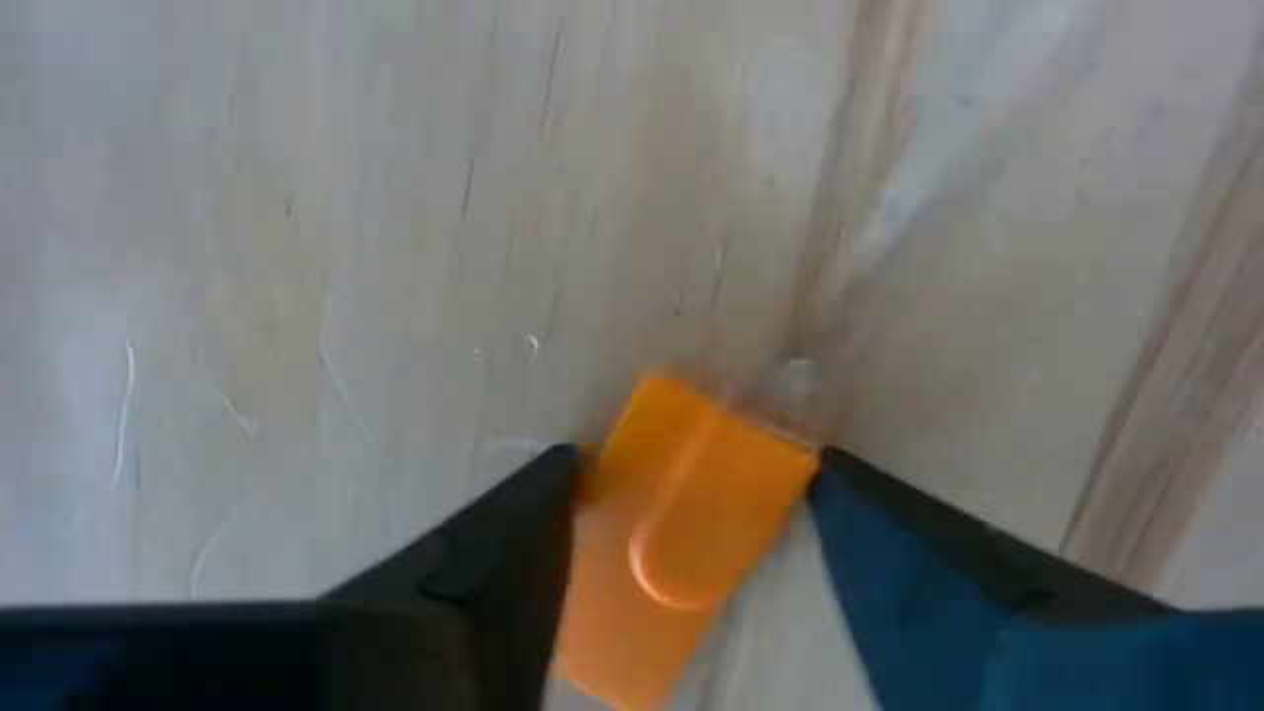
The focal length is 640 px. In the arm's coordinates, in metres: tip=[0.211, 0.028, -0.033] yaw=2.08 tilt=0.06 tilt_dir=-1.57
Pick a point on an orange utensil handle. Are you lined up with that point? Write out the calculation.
Orange utensil handle: at (682, 526)
Spot straight below the gripper: (696, 473)
Offset right in the image ≈ -0.002 m
Offset up in the image ≈ -0.004 m
Image right, in the arm's axes = (cos(yaw), sin(yaw)) = (cos(2.08), sin(2.08)) = (-0.487, 0.873)
Image up, in the arm's axes = (-sin(yaw), cos(yaw)) = (-0.873, -0.487)
Move = offset right * image right + offset up * image up = -0.002 * (-0.487, 0.873) + (-0.004) * (-0.873, -0.487) = (0.004, 0.000) m
Goal = tip + move = (0.211, 0.028) + (0.004, 0.000) = (0.215, 0.028) m
Length of the move = sqrt(0.004^2 + 0.000^2) = 0.004 m
Lined up (within 0.02 m)? 0.004 < 0.02, so yes
